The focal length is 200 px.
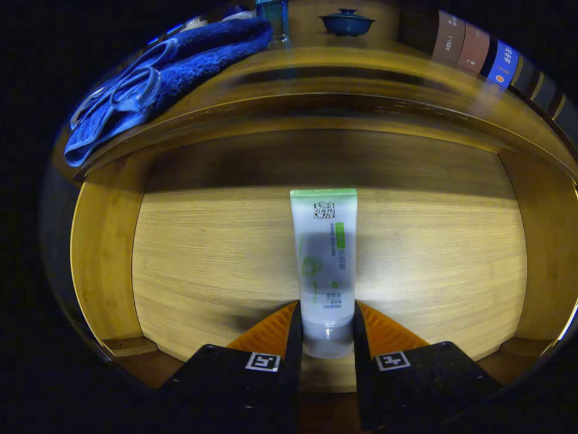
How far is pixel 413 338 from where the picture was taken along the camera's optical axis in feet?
0.236

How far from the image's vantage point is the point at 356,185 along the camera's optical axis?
17.0cm

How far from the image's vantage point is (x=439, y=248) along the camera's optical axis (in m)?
0.138

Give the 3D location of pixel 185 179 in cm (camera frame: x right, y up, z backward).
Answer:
(-12.8, 5.1, -21.1)

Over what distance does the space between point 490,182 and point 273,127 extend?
27.2 centimetres

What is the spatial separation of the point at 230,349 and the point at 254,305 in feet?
0.281

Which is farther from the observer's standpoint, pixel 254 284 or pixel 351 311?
pixel 254 284

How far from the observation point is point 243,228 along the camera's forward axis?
0.179 m

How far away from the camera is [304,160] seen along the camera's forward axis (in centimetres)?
18.7

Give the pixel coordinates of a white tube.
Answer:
[324, 259]

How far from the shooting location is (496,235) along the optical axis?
121 mm

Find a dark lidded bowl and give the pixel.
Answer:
(347, 23)

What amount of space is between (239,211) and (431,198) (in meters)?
0.186

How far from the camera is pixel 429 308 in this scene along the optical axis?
0.124m

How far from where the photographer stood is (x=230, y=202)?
0.190 m

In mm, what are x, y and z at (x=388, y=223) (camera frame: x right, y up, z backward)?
(85, -6, -155)

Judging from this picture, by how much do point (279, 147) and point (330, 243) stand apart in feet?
0.441

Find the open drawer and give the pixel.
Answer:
(105, 259)

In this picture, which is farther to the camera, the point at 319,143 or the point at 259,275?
the point at 319,143

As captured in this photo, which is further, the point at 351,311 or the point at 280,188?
the point at 280,188

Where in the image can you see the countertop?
(330, 66)

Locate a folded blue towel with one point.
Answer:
(162, 78)
